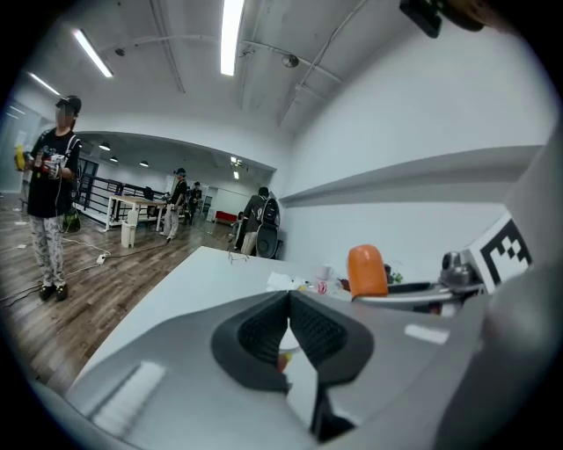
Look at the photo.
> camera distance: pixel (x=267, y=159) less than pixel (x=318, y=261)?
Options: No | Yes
No
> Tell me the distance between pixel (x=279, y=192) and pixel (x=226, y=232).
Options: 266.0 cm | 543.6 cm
266.0 cm
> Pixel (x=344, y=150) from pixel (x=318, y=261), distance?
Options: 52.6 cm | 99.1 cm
99.1 cm
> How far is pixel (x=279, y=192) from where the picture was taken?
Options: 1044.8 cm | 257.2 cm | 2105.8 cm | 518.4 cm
257.2 cm
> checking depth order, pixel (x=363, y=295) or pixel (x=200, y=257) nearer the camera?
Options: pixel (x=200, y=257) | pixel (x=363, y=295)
pixel (x=363, y=295)
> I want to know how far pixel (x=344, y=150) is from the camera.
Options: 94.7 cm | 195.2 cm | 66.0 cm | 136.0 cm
94.7 cm
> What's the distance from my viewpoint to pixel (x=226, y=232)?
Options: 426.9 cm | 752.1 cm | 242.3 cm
426.9 cm
